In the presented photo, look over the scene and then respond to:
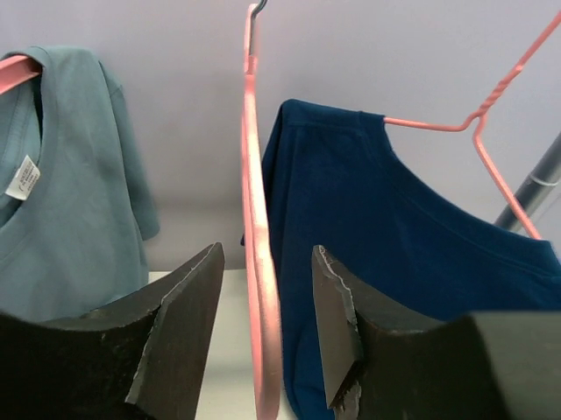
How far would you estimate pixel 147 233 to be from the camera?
0.533 m

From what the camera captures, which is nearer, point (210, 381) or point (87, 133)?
point (87, 133)

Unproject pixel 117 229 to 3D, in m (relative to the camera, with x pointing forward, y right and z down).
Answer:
(0.434, -0.208, 0.019)

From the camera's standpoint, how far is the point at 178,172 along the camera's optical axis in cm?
49.5

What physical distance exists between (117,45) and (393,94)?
336 mm

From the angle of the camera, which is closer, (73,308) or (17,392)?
(17,392)

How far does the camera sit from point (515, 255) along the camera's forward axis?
224mm

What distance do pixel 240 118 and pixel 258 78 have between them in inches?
2.27

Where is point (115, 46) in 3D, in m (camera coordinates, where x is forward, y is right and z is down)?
(0.370, -0.180, -0.184)

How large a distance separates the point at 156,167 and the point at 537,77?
531 mm

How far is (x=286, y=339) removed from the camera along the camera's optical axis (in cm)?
47.3

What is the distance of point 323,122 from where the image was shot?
1.118 ft

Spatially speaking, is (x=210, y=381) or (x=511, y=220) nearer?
(x=511, y=220)

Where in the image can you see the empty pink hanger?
(259,290)

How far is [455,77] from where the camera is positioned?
1.452ft

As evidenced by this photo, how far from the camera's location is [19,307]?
259mm

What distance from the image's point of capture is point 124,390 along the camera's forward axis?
0.205ft
